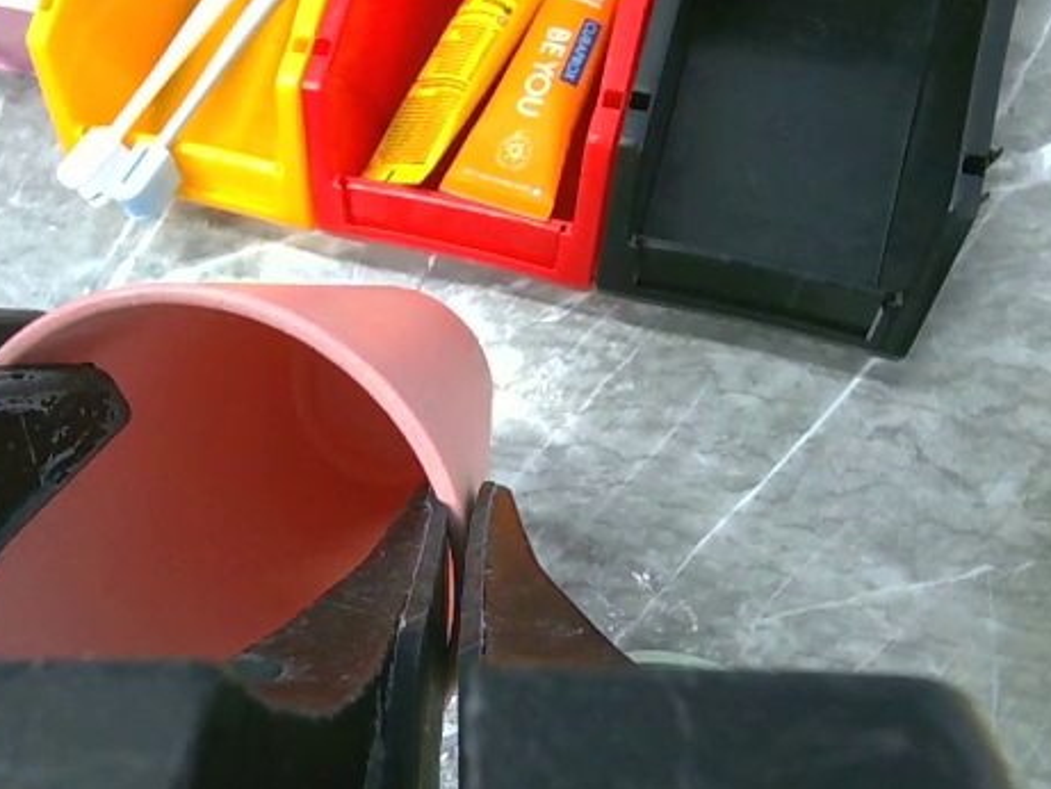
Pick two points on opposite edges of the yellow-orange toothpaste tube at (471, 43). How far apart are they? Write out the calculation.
Actual size ≈ 3.0 cm
Edge pixels: (446, 28), (505, 63)
Apparent size = √((505 − 446)² + (63 − 28)²) = 69 px
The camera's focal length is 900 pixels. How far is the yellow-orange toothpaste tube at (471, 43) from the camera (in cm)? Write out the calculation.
Depth = focal length × actual size / apparent size = 900 × 3.0 / 69 = 39.1 cm
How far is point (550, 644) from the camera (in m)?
0.081
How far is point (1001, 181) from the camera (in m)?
0.366
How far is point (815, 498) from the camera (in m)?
0.358
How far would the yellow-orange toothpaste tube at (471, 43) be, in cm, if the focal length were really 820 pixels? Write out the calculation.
Depth = focal length × actual size / apparent size = 820 × 3.0 / 69 = 35.7 cm
